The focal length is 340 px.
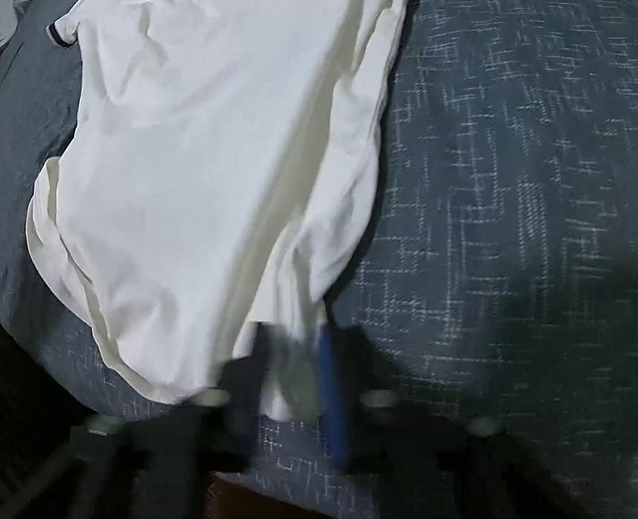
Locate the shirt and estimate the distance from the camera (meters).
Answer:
(210, 115), 0.184 meters

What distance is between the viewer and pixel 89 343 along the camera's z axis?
0.690 feet

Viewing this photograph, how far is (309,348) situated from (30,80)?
0.682 metres

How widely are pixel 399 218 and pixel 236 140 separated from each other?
3.81 inches

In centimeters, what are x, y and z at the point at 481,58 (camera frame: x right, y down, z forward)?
(8.1, -9.5, 13.1)

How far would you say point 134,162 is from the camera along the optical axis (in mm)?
194

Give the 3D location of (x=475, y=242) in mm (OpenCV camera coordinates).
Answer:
(62, -6, 126)

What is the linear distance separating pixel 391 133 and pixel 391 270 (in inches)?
2.43

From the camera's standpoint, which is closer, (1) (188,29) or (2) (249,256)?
(2) (249,256)

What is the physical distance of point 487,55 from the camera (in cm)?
13.0

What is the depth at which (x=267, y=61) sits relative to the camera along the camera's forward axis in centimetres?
17.6

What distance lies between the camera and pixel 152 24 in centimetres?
24.4

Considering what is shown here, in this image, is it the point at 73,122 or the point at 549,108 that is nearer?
the point at 549,108

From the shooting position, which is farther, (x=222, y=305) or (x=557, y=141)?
(x=222, y=305)

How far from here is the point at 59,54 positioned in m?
0.350

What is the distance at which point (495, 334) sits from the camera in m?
0.118

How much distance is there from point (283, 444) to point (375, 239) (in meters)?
0.104

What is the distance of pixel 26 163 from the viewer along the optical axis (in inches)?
12.81
